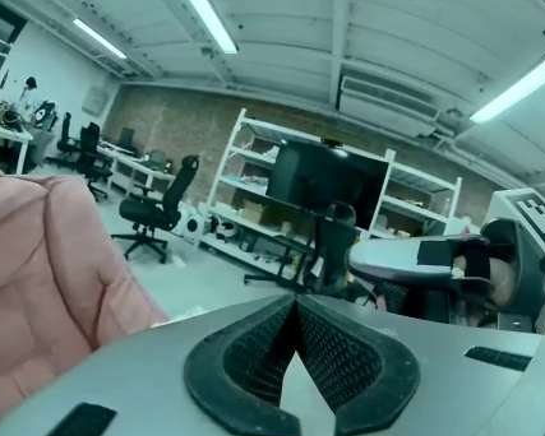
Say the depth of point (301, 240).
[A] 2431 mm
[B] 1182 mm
[A] 2431 mm
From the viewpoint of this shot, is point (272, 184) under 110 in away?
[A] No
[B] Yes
[B] Yes
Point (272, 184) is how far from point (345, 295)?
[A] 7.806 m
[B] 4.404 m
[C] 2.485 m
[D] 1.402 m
[D] 1.402 m
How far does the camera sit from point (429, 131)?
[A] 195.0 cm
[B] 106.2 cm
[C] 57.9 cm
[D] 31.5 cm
[A] 195.0 cm
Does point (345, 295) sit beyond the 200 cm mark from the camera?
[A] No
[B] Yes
[A] No
